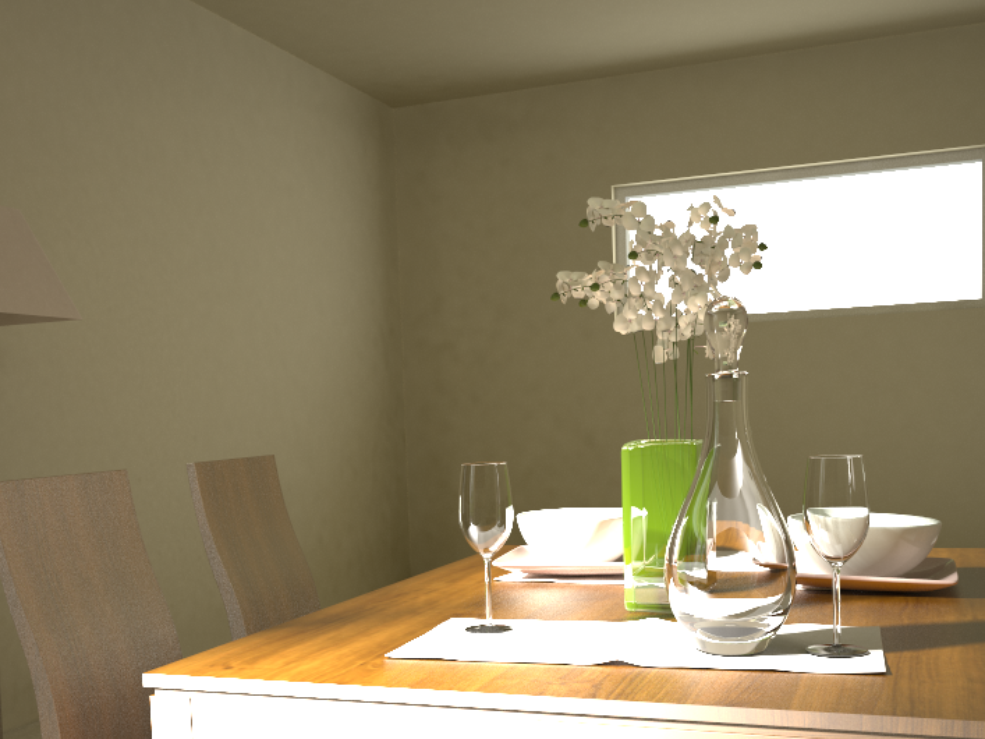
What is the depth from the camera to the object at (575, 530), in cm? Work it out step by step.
Edges: (522, 534), (621, 534)
Real size parallel to the image plane ≈ 18.4 cm
Apparent size = 621 - 522 = 99 px
Focal length ≈ 1240 px
Distance from the camera = focal length * real size / apparent size = 1240 * 18.4 / 99 = 230.5 cm
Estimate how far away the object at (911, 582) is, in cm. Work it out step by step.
Edges: (799, 584), (956, 566)
Real size parallel to the image plane ≈ 25.6 cm
Apparent size = sqrt((956 - 799)^2 + (584 - 566)^2) = 158 px
Distance from the camera = focal length * real size / apparent size = 1240 * 25.6 / 158 = 200.9 cm
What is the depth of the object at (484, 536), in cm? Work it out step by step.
Edges: (486, 462), (486, 633)
Real size parallel to the image plane ≈ 23.6 cm
Apparent size = 633 - 462 = 171 px
Distance from the camera = focal length * real size / apparent size = 1240 * 23.6 / 171 = 171.1 cm
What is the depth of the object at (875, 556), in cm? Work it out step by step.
Edges: (788, 528), (940, 528)
Real size parallel to the image plane ≈ 24.7 cm
Apparent size = 940 - 788 = 152 px
Distance from the camera = focal length * real size / apparent size = 1240 * 24.7 / 152 = 201.5 cm
